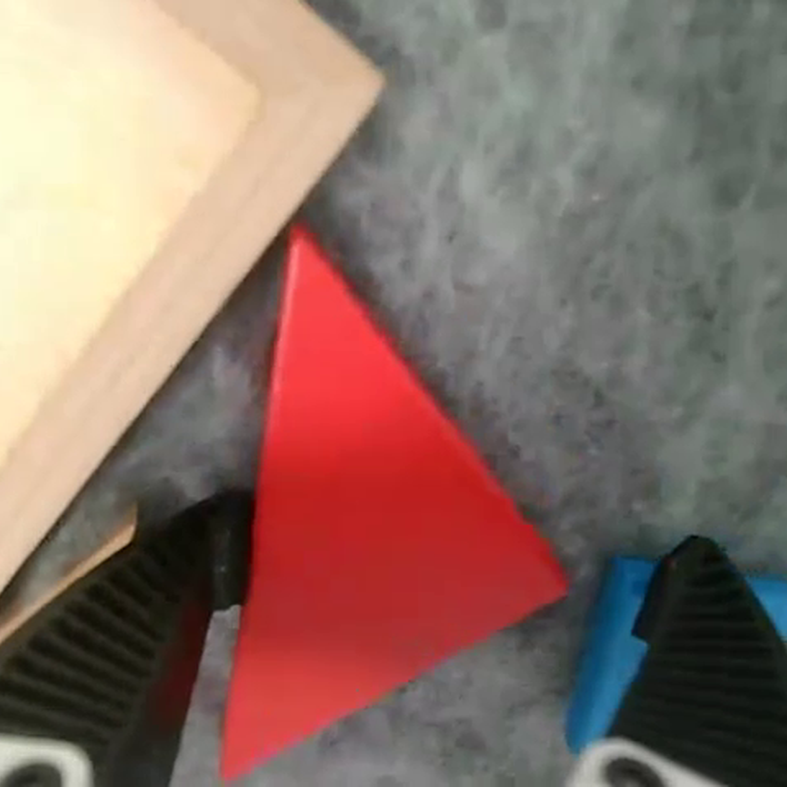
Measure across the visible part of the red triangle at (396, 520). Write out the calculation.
Real span ≈ 4.5 cm
Endpoints: (256, 502), (547, 540)
Span in pixels = sqrt((547 - 256)^2 + (540 - 502)^2) = 293 px
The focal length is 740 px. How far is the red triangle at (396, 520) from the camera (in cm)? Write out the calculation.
Depth = focal length * real span / span in pixels = 740 * 4.5 / 293 = 11.4 cm
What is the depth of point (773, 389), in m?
0.110
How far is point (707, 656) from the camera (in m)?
0.087
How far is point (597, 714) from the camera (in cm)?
12.1
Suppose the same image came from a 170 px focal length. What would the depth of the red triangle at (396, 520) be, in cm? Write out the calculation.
Depth = focal length * real span / span in pixels = 170 * 4.5 / 293 = 2.6 cm
